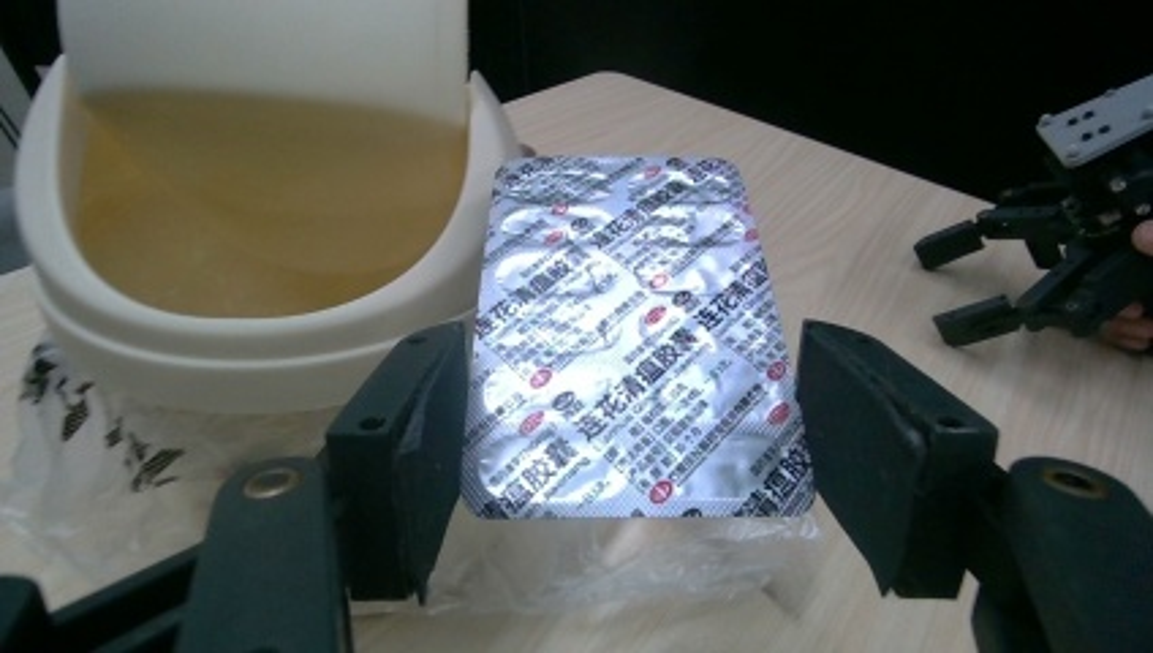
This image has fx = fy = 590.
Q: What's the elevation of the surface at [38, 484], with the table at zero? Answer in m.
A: Around 0.083 m
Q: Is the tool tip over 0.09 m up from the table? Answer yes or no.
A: Yes
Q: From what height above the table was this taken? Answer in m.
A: Around 0.235 m
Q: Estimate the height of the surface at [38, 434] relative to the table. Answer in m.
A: Around 0.095 m
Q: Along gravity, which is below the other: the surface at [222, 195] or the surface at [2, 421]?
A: The surface at [2, 421]
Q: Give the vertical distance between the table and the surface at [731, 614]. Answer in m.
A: Around 0.000 m
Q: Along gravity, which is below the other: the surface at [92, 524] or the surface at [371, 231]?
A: The surface at [92, 524]
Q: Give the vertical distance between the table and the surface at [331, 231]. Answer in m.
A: Around 0.131 m
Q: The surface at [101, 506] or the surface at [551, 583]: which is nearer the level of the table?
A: The surface at [551, 583]
